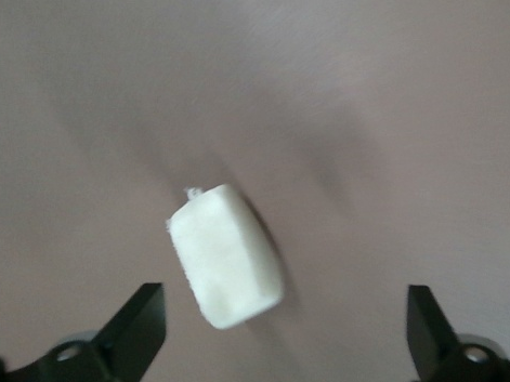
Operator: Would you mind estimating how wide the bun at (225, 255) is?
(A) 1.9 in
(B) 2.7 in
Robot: (A)
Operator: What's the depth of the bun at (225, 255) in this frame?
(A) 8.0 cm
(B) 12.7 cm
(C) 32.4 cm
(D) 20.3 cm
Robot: (D)
